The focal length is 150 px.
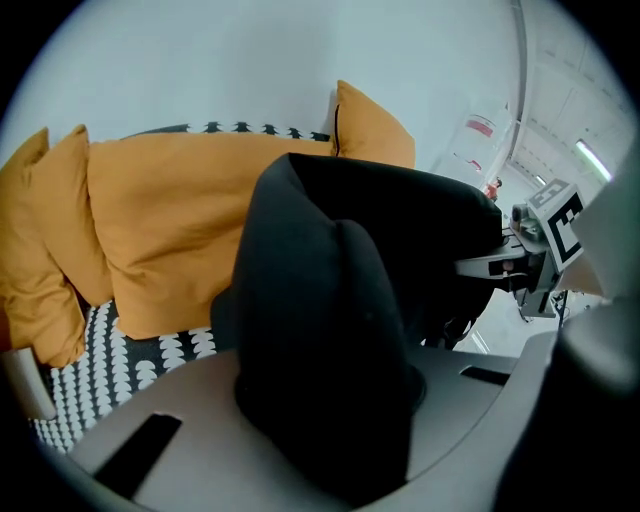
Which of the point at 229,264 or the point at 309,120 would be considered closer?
the point at 229,264

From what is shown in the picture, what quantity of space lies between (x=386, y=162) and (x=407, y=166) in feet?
0.46

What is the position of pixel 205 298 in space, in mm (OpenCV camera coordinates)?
(-186, 70, 204)

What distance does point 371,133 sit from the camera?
303mm

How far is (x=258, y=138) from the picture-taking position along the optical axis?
222mm

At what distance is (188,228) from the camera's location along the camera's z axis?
18.1 centimetres

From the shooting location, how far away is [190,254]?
0.19 metres

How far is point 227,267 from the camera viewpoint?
0.737ft

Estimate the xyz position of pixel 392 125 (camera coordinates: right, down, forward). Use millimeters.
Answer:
(209, -379, 335)

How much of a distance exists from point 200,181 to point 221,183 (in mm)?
32

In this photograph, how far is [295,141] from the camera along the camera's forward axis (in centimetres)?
26.5

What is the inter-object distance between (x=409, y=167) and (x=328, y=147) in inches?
11.82

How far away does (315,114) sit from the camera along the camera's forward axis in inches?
13.05

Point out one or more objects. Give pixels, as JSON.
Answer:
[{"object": "backpack", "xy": [320, 330]}]

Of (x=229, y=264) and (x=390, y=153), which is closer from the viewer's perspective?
(x=229, y=264)

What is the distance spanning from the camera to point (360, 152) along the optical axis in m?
0.32

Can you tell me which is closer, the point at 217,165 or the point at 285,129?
the point at 217,165

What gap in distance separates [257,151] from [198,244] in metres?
0.18
